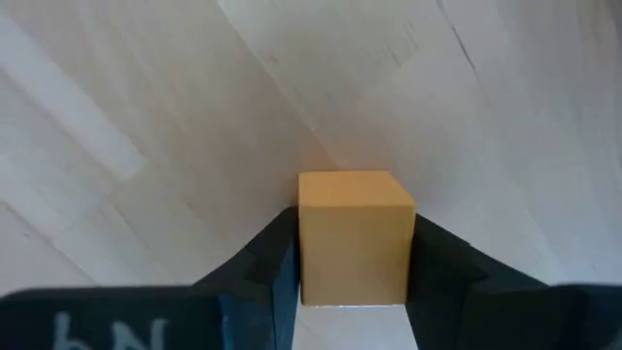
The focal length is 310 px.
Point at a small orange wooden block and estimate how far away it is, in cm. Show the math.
Location: (355, 203)
Endpoints: (300, 239), (411, 237)
Apparent size = √((411 - 300)² + (239 - 237)²) = 111 px
True size ≈ 2.9 cm
Depth = focal length × true size / apparent size = 310 × 2.9 / 111 = 8.1 cm
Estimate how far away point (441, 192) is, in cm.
10.7
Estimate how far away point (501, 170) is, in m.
0.106
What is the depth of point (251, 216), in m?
0.103
